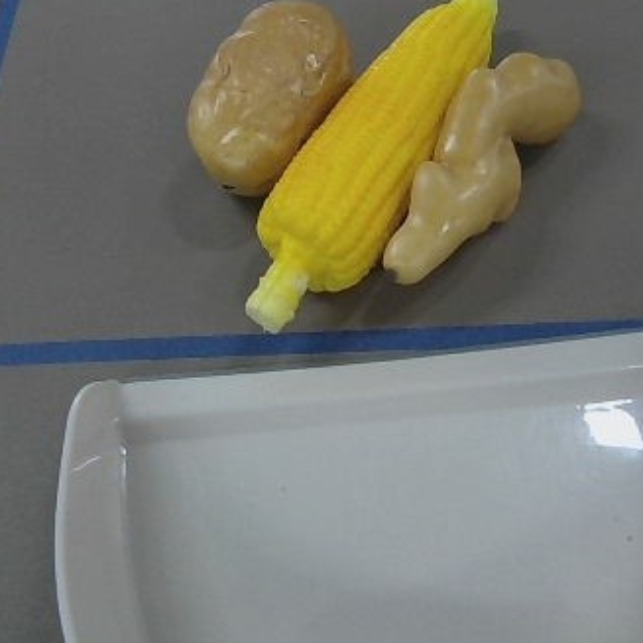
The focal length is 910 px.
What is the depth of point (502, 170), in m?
0.370
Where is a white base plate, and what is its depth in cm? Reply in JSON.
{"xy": [508, 549], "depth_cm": 31.3}
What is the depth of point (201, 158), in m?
0.379
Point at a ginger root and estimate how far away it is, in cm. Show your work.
Position in the image: (526, 101)
Opposite edges: (439, 144), (518, 196)
Apparent size = sqrt((518 - 439)^2 + (196 - 144)^2) = 95 px
Real size ≈ 4.0 cm
Distance from the camera = focal length * real size / apparent size = 910 * 4.0 / 95 = 38.3 cm
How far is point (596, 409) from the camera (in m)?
0.341
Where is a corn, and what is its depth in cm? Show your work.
Position in the image: (329, 219)
Opposite edges: (322, 126), (411, 180)
Apparent size = sqrt((411 - 322)^2 + (180 - 126)^2) = 104 px
Real size ≈ 4.2 cm
Distance from the camera = focal length * real size / apparent size = 910 * 4.2 / 104 = 36.8 cm
